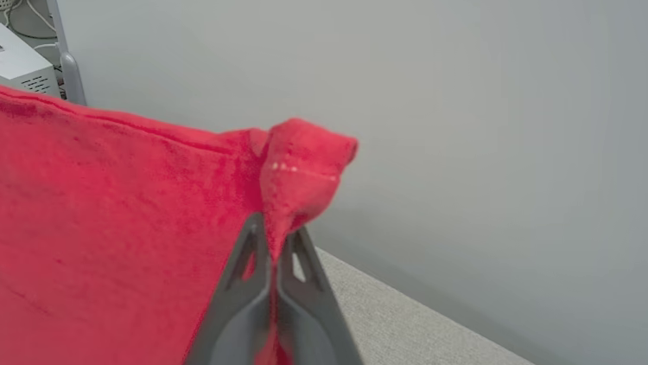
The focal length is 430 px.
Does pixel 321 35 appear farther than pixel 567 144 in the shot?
Yes

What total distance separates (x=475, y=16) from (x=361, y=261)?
37.9 centimetres

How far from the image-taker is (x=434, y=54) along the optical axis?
0.442m

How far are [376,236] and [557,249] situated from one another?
0.216 m

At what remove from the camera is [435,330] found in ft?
1.312

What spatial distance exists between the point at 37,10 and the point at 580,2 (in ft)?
5.369

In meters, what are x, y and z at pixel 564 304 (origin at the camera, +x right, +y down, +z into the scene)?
(0.275, 0.141, 0.531)

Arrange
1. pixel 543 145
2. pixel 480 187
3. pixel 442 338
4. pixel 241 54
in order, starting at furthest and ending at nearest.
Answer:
pixel 241 54 → pixel 480 187 → pixel 543 145 → pixel 442 338

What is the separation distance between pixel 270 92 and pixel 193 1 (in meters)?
0.159

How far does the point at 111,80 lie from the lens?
29.71 inches

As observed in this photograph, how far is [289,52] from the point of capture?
20.51 inches

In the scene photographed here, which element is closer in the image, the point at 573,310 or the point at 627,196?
the point at 627,196

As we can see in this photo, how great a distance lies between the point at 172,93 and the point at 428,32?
43.1 cm

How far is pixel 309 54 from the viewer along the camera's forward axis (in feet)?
1.674

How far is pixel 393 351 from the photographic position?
0.366 meters

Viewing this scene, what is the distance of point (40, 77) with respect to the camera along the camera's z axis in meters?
0.875

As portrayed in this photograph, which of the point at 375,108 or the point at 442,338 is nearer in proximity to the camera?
the point at 442,338

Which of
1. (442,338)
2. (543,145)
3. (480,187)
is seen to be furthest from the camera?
(480,187)

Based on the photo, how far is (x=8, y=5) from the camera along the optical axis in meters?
1.315

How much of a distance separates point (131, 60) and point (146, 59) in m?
0.043

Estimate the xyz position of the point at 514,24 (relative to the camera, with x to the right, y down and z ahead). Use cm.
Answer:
(16.4, -13.7, 39.7)

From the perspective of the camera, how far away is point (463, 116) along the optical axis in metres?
0.464

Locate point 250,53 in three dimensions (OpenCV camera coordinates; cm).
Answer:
(-9.8, -17.1, 55.3)
